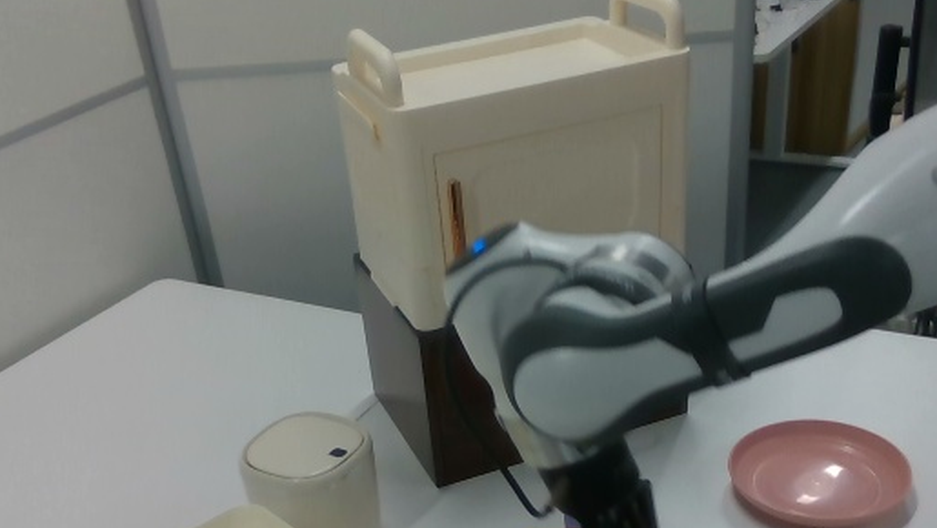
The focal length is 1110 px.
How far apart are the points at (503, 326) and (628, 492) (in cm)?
17.5
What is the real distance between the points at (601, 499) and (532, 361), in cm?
20.5
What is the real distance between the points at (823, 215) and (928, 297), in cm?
7.5
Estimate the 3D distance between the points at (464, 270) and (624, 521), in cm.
24.8
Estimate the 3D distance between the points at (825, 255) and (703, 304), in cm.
7.3
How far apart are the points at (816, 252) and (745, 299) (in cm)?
4.6
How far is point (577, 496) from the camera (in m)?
0.864
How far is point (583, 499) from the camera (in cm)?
86.4
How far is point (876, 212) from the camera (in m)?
0.608
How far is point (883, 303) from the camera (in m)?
0.613
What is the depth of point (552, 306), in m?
0.706
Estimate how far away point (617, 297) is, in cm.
71.3
